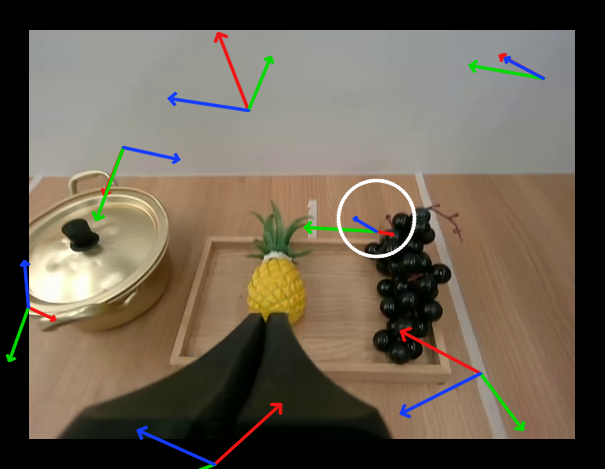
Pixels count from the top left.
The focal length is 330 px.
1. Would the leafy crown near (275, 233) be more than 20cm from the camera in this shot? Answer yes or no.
yes
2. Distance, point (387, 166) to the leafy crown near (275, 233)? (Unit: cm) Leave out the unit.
23.7
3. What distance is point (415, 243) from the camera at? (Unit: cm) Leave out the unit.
34.5
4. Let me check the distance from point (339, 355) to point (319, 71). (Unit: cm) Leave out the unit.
32.6
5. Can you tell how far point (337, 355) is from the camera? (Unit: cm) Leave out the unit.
32.7
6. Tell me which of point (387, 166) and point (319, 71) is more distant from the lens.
point (387, 166)
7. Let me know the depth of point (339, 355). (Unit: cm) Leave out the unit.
32.7
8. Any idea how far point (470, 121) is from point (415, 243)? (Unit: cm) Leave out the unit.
21.9
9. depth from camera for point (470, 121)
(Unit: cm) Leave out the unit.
44.3
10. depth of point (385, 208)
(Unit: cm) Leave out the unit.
46.7
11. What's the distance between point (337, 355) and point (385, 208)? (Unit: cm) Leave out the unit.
22.6
